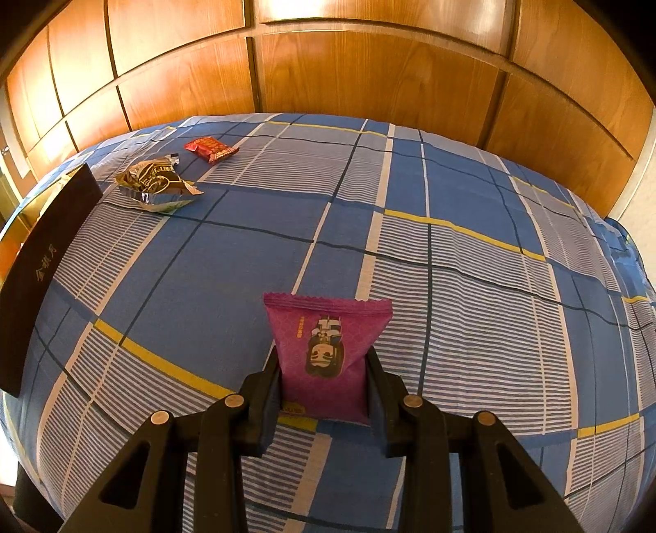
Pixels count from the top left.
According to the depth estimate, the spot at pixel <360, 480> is 0.09m from the camera.
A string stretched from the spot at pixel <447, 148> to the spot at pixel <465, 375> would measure 0.29m.
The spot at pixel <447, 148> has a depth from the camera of 0.27m.
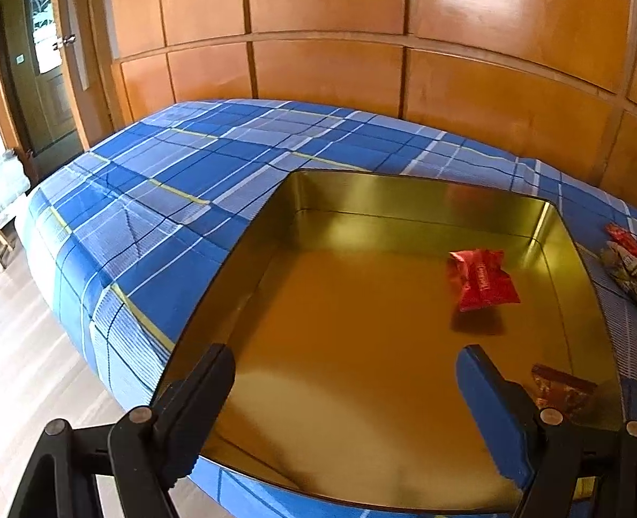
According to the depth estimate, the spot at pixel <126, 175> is 0.48m from the camera.
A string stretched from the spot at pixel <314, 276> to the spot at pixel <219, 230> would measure 0.13m.
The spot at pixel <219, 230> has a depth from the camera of 0.34m.
